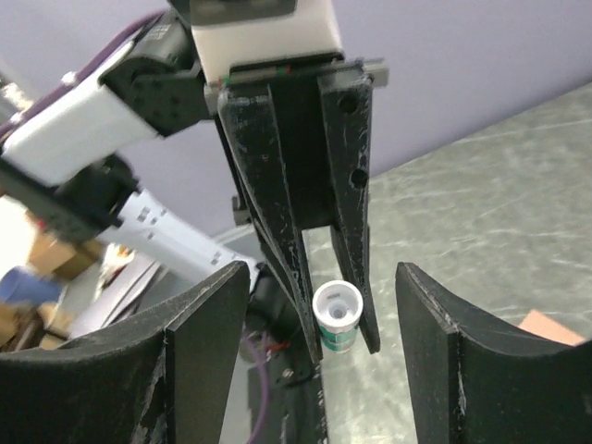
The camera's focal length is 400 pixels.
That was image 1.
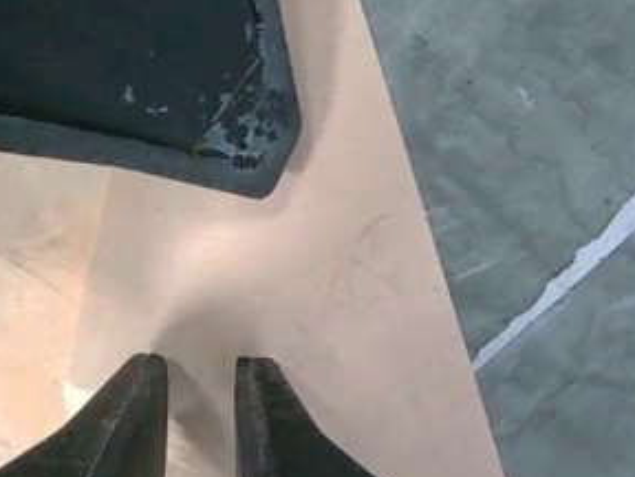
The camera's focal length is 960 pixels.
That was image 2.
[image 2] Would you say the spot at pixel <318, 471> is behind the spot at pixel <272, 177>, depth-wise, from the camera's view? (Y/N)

N

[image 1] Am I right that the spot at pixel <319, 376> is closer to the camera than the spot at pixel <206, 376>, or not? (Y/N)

N

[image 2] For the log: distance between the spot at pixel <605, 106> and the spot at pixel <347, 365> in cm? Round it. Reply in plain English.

Roughly 5 centimeters in a straight line.

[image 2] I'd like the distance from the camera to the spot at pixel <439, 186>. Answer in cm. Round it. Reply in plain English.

The spot at pixel <439, 186> sits about 14 centimeters away.

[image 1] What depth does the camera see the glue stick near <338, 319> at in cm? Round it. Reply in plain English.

Estimated at 16 centimeters.

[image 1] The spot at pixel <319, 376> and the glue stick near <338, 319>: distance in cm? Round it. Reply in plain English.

It comes to 48 centimeters.

